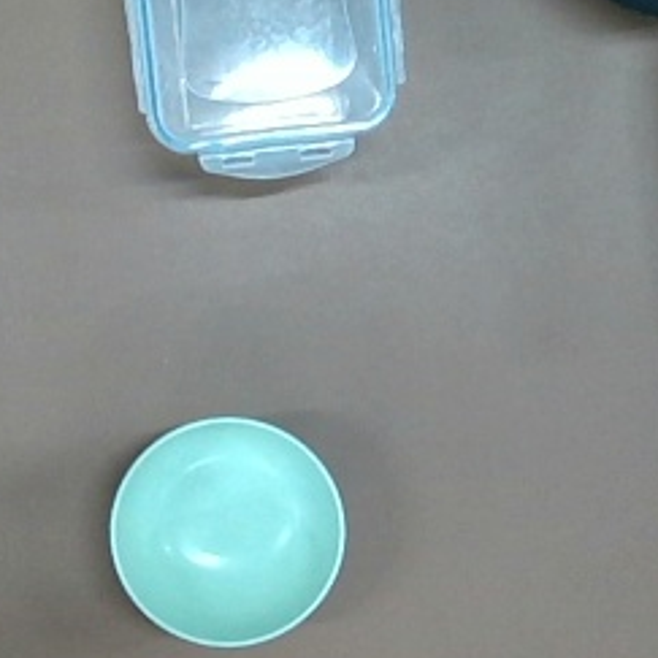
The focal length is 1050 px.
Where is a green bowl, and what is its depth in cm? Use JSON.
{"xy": [228, 515], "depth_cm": 63.9}
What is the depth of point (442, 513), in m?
0.649
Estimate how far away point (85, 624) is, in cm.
65.8
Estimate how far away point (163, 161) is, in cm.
61.3
